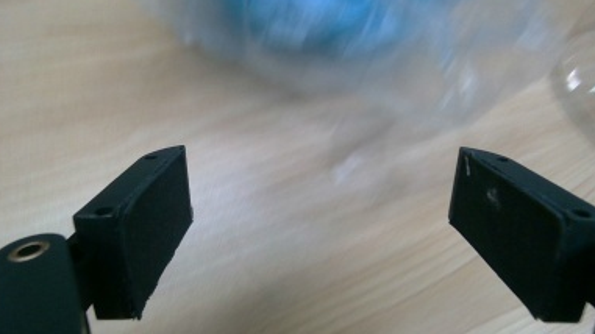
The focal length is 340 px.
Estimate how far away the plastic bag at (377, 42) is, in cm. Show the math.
True size ≈ 23.3 cm
Opposite edges: (189, 42), (550, 42)
Size in the image = 550 − 189 = 361 px
Depth = focal length × true size ÷ size in the image = 340 × 23.3 ÷ 361 = 21.9 cm
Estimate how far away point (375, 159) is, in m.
0.169
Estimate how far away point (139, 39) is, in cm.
20.5
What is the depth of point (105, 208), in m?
0.067
